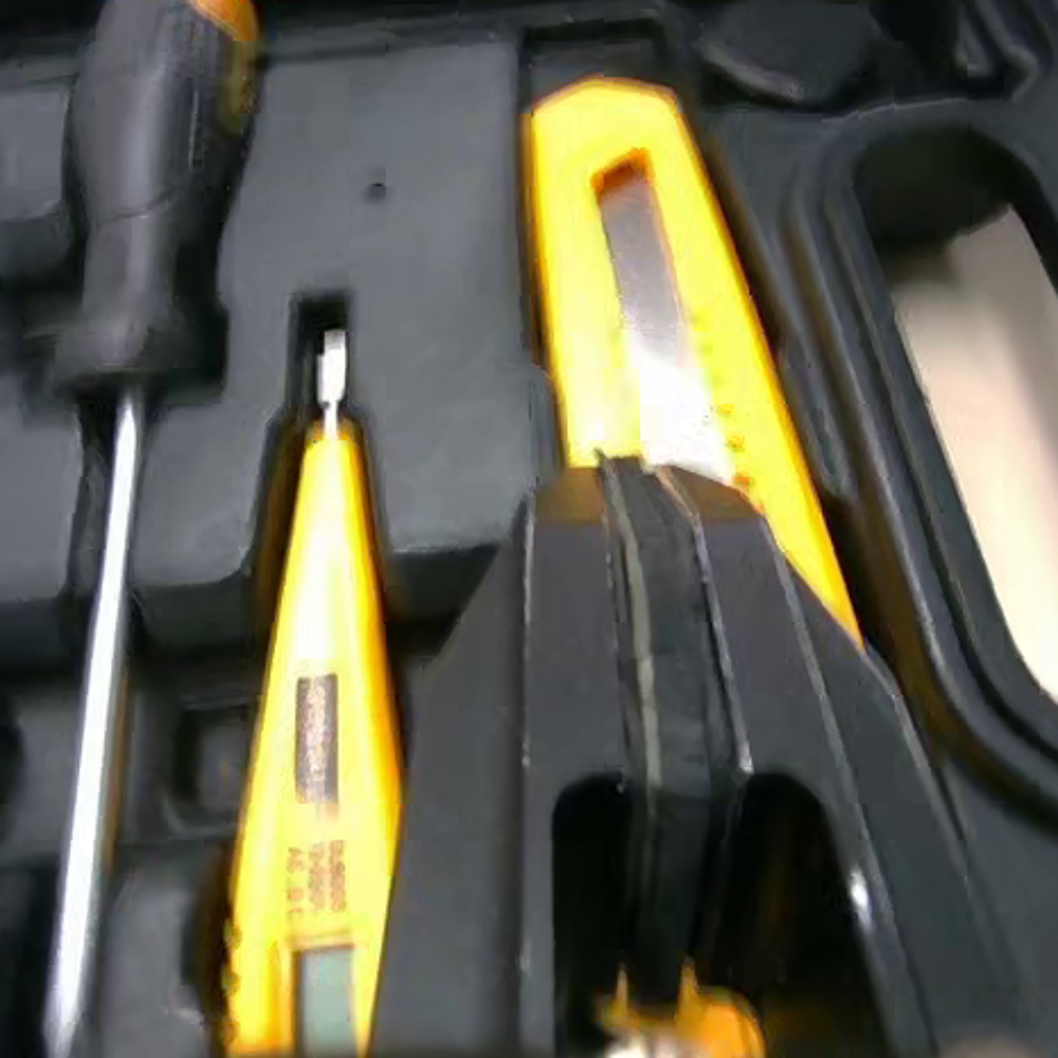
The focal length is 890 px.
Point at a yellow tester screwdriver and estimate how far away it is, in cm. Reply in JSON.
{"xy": [323, 791], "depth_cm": 8.9}
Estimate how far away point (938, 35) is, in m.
0.158
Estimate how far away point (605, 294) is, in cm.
11.5
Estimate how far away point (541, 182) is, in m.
0.129
